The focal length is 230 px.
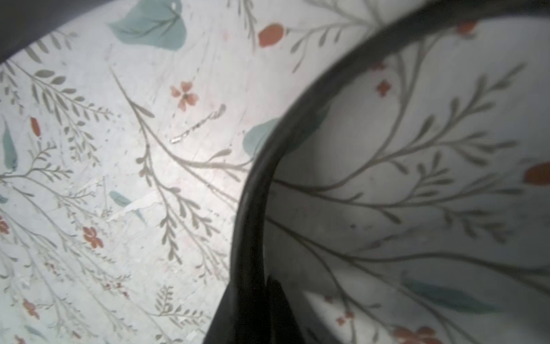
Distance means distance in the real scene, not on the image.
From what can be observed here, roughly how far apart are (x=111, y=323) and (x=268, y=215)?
13.8cm

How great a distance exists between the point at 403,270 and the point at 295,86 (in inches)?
2.85

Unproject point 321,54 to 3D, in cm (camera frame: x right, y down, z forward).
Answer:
(1.4, -3.4, 7.1)

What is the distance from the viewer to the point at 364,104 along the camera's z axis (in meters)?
0.07

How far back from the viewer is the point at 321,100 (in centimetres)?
7.5

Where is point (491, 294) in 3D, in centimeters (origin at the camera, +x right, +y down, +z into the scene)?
(7.1, 3.8, 8.4)

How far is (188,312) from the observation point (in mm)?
123

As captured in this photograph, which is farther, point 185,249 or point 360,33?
point 185,249

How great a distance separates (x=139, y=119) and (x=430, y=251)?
12.0cm

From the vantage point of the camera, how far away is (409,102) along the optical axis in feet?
0.23

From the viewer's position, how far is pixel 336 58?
0.07 metres

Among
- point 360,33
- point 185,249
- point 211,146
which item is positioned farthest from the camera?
point 185,249

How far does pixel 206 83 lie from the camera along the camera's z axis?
0.08 meters

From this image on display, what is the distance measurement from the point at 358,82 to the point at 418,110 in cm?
1.9

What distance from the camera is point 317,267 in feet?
0.31

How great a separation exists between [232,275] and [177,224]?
37mm

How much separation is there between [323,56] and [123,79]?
8.0 centimetres

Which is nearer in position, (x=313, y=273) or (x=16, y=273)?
(x=313, y=273)

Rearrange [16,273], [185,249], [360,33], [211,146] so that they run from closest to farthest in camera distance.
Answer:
1. [360,33]
2. [211,146]
3. [185,249]
4. [16,273]

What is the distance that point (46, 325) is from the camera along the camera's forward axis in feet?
0.55

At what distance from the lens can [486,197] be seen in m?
0.07

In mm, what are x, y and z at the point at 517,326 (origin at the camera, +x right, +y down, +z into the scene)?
(80, 48, 85)

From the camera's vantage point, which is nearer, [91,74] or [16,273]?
[91,74]
